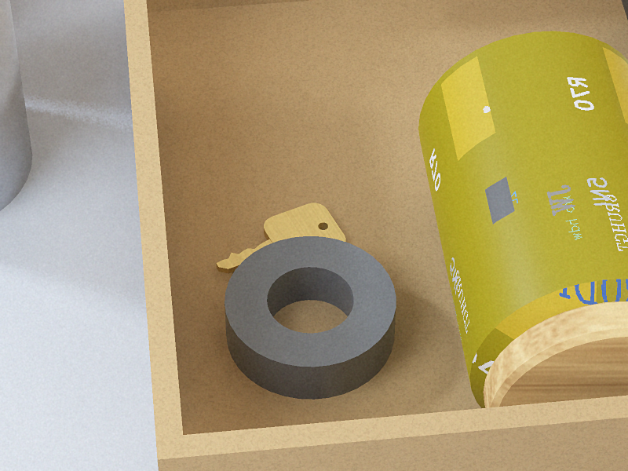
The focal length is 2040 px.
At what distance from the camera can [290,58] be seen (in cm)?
86.4

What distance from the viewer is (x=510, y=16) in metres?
0.882

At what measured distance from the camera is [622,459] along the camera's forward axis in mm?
663

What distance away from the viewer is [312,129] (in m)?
0.835

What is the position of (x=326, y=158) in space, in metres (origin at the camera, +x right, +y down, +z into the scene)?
(0.005, -0.031, 0.824)

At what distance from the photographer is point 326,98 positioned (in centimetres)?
84.8

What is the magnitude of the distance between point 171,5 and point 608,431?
32.3 cm

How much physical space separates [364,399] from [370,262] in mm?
54

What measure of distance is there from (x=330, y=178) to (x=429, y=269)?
6.2 cm

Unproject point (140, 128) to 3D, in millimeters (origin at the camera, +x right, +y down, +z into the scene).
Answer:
(-63, -39, 734)

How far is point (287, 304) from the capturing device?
0.772m

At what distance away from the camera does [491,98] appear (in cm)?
73.2

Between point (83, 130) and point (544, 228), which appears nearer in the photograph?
point (544, 228)

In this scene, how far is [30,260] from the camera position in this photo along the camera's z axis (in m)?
0.791

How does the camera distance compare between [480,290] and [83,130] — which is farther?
[83,130]

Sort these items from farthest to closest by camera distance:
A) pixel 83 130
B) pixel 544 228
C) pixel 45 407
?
pixel 83 130, pixel 45 407, pixel 544 228

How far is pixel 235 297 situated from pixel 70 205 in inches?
3.86

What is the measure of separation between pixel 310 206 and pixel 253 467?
0.589ft

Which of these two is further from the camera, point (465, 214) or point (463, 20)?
point (463, 20)

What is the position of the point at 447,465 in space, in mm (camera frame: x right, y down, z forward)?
(43, 74, 655)

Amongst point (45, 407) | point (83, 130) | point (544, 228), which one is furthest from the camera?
point (83, 130)

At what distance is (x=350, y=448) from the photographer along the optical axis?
2.107 ft
